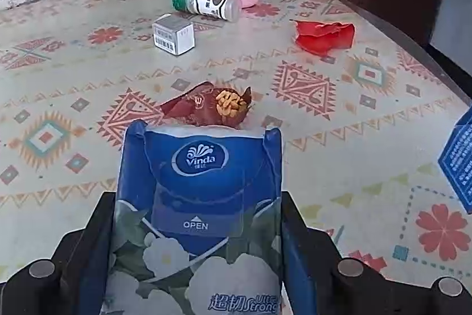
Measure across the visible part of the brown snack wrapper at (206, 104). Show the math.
Real size ~ 7.5 cm
Opposite edges: (170, 99), (248, 110)
Size in the image = sqrt((248 - 170)**2 + (110 - 99)**2) = 79 px
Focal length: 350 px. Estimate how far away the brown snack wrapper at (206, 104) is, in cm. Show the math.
Distance = focal length * real size / size in the image = 350 * 7.5 / 79 = 33.2 cm
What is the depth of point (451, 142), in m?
0.182
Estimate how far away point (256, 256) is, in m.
0.094
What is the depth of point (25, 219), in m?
0.259
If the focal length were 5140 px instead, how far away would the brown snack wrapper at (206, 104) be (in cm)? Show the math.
Distance = focal length * real size / size in the image = 5140 * 7.5 / 79 = 488.0 cm
